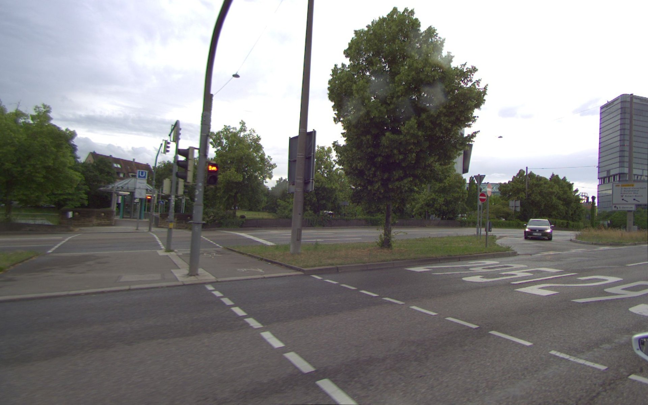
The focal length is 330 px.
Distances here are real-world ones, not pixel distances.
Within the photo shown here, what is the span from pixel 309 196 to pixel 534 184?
2030 inches

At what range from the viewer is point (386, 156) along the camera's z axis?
41.0 ft

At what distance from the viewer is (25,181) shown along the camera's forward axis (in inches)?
902

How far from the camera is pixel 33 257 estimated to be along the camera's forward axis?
37.0 feet

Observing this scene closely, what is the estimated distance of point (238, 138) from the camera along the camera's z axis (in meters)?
29.3

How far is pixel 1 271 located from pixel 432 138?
13195mm

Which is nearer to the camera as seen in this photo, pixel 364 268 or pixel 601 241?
pixel 364 268

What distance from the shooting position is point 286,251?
41.7ft

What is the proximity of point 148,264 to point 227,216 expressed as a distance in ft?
69.8

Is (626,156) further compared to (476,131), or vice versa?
(626,156)

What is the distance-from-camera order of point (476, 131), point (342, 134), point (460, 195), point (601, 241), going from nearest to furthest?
point (476, 131), point (342, 134), point (601, 241), point (460, 195)

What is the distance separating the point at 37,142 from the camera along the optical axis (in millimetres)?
22579

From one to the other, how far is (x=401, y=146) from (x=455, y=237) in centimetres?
1103

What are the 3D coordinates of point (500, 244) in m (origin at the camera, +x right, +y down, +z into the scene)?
(8.11, 1.77, 15.50)

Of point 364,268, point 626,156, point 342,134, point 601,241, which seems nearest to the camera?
point 364,268

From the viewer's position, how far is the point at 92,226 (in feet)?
88.9

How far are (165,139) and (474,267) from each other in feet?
68.1

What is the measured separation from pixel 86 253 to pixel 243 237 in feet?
27.3

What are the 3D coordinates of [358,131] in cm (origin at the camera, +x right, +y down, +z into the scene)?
(118, -262, 1233)

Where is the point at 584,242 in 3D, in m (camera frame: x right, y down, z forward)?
(14.99, 2.10, 19.33)

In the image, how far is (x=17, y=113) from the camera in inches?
916

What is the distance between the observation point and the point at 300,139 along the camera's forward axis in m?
12.6

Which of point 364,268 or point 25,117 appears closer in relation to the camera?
point 364,268
